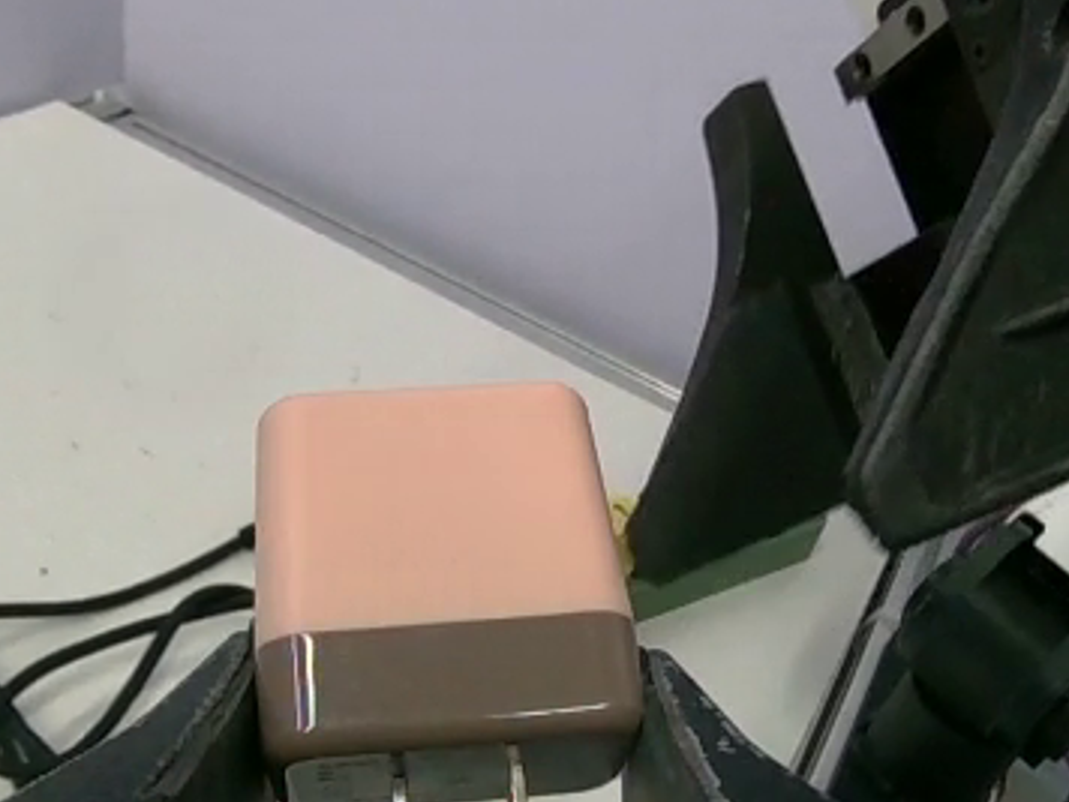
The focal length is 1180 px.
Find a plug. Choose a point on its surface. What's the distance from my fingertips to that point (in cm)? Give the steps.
Where the fingertips would meet: pixel (465, 670), depth ≈ 14.9 cm
Plug: pixel (445, 629), depth ≈ 12.3 cm
Ahead = object depth − fingertip depth = 12.3 − 14.9 = -2.6 cm
Right of the fingertips ≈ -0.1 cm
Down from the fingertips ≈ -0.7 cm
Distance = √(ahead² + right² + down²) = √((-2.6)² + (-0.1)² + (-0.7)²) = 2.7 cm
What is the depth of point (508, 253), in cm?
87.7
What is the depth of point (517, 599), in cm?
12.5
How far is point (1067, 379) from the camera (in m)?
0.17
